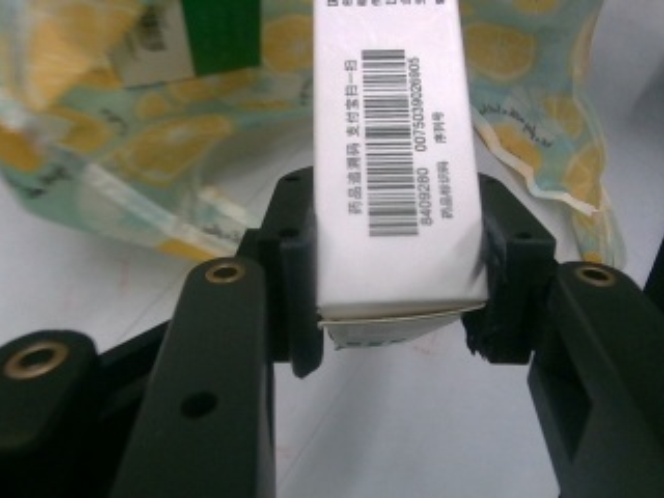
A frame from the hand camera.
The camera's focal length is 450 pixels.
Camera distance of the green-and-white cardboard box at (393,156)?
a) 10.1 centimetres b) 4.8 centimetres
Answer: a
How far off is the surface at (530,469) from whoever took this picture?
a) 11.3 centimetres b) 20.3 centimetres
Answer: b
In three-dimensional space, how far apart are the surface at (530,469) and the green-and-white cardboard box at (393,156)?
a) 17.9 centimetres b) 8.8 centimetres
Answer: a
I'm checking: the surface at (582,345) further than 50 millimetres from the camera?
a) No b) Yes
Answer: b
